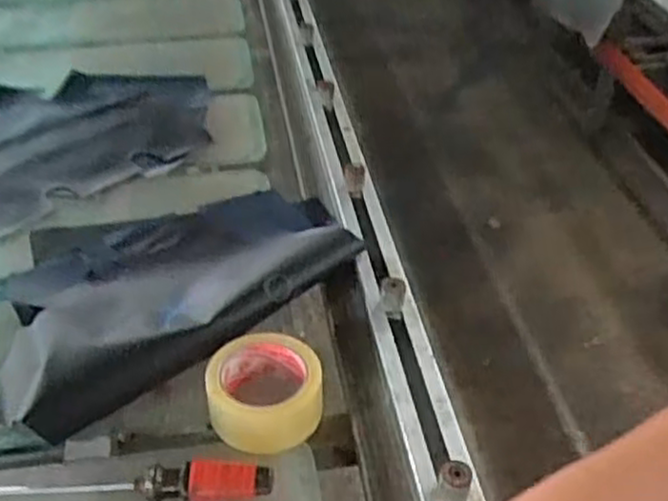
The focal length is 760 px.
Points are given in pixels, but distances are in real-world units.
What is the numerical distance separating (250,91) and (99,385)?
0.592m

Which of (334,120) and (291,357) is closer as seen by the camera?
(291,357)

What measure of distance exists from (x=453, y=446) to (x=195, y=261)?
368 mm

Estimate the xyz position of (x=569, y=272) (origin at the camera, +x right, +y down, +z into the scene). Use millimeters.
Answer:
(598, 57, 1941)

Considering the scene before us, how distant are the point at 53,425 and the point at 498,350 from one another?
1352 millimetres

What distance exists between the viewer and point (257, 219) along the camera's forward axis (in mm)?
924

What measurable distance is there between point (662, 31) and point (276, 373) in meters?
2.210

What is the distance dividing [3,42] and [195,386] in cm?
85.6

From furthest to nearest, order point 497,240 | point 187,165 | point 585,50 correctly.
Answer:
point 585,50, point 497,240, point 187,165

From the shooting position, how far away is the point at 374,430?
715mm

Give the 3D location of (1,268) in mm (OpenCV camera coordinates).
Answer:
(-373, 20, 849)

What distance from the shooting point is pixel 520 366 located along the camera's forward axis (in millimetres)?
1873

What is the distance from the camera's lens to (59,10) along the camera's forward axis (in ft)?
4.373

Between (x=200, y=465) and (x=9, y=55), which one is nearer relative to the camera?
(x=200, y=465)

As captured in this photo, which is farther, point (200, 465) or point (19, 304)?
point (19, 304)

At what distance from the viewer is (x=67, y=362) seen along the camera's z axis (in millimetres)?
702

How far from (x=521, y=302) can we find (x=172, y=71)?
1.123m

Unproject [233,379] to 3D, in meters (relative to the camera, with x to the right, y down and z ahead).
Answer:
(-0.096, 0.123, 0.725)

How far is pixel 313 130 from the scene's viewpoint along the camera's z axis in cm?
109.0

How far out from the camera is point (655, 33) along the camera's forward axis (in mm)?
2425

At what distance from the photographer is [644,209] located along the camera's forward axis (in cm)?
198.5

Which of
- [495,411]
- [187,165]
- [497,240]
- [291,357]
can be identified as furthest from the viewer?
[497,240]

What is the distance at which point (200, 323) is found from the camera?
73.0 centimetres
